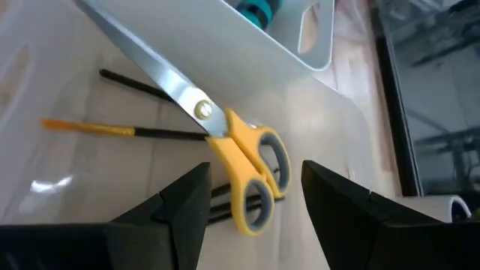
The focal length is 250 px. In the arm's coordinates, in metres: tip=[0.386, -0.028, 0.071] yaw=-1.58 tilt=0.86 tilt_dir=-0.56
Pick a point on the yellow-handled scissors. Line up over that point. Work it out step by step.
Yellow-handled scissors: pixel (232, 154)
Where the gripper would land: (192, 191)
Error right in the image ≈ 0.010 m
Error up in the image ≈ 0.020 m
Image right, in the arm's axes = (cos(yaw), sin(yaw)) = (cos(-1.58), sin(-1.58)) = (-0.009, -1.000)
Image up, in the arm's axes = (-sin(yaw), cos(yaw)) = (1.000, -0.009)
Move = error right × image right + error up × image up = 0.010 × (-0.009, -1.000) + 0.020 × (1.000, -0.009) = (0.020, -0.010) m
Target = tip + move = (0.386, -0.028) + (0.020, -0.010) = (0.406, -0.038) m
Distance to move = √(0.020² + (-0.010)²) = 0.022 m
Lined up already (within 0.02 m)? 0.022 ≥ 0.02, so no
